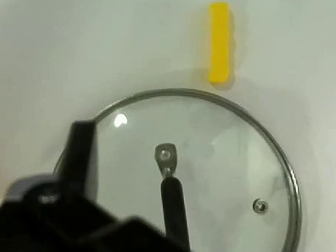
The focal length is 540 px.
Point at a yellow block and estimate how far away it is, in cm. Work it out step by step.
Location: (219, 42)
Edge pixels: (219, 2), (219, 83)
Size in pixels = 83 - 2 = 81 px
Physical size ~ 5.4 cm
Distance = focal length * physical size / size in pixels = 540 * 5.4 / 81 = 36.0 cm
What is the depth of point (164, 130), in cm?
36.8
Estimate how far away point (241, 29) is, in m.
0.367
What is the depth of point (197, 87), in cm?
36.8
